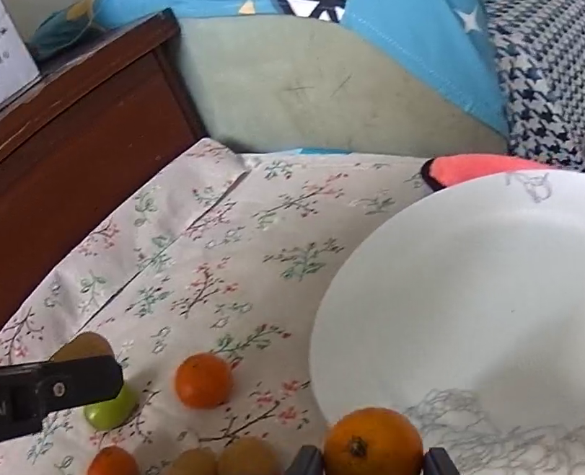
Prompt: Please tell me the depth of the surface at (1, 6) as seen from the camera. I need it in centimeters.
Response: 43cm

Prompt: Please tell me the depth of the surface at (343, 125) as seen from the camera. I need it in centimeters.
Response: 48cm

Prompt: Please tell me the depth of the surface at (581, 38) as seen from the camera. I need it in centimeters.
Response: 61cm

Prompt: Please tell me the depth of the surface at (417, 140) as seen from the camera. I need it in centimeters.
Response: 43cm

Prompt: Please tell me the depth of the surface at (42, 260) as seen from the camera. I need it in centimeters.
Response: 44cm

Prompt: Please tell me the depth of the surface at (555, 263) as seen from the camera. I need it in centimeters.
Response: 26cm

